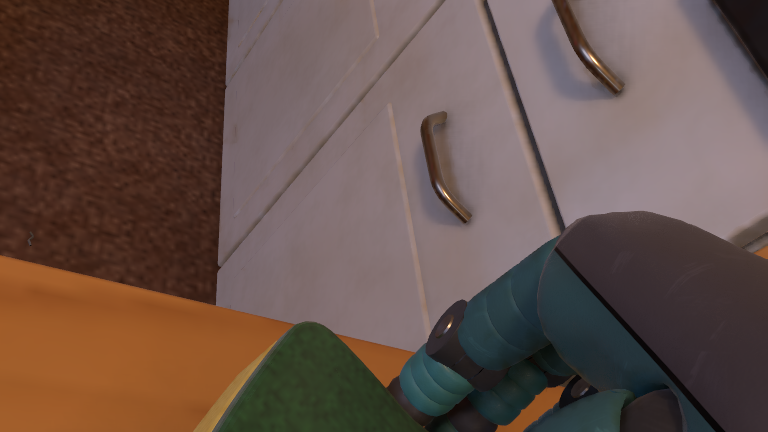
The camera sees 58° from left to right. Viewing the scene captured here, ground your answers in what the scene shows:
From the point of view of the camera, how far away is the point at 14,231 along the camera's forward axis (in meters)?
0.96

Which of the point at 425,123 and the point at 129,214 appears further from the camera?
the point at 129,214

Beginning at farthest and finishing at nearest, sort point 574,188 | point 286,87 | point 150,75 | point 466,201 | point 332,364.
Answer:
1. point 150,75
2. point 286,87
3. point 466,201
4. point 574,188
5. point 332,364

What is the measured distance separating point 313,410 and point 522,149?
0.41 meters

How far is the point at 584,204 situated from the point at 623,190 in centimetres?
3.1

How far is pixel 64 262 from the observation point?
98.1cm

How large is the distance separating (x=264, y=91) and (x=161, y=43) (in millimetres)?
424

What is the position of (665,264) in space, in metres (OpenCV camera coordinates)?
(0.039, 0.007, 0.095)

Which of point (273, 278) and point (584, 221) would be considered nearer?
point (584, 221)

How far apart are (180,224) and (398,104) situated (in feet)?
1.86

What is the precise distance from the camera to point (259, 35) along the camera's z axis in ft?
3.91

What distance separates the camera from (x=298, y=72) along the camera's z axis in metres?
0.97

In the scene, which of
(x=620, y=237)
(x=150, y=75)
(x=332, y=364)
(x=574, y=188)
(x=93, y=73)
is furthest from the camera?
(x=150, y=75)

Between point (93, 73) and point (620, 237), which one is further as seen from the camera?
point (93, 73)

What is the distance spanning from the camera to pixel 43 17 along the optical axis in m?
1.23

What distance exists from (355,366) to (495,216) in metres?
0.38

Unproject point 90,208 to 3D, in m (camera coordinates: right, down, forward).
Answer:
(-0.447, -0.011, 1.057)

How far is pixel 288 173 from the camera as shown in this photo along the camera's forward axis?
2.954 ft

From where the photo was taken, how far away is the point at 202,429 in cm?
15.3

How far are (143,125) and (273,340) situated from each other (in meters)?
1.07

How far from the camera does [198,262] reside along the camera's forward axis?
1.12 metres

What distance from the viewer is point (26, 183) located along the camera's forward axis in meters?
1.02

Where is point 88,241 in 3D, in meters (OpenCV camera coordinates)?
(-0.435, 0.038, 1.023)
